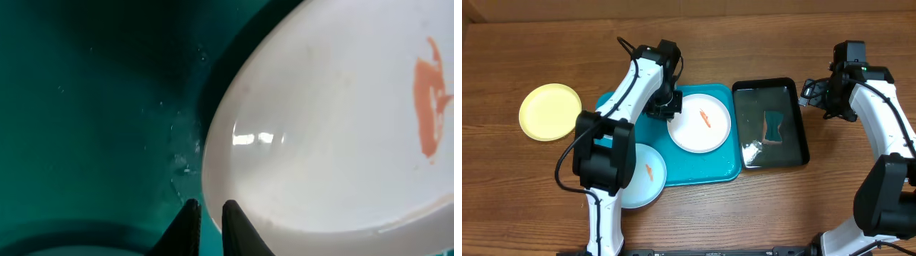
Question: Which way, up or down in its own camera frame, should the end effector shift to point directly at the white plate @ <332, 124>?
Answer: up

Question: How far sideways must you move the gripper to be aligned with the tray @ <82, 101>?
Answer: 5.9 cm left

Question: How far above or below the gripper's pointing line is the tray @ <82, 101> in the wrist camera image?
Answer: 3.2 cm up

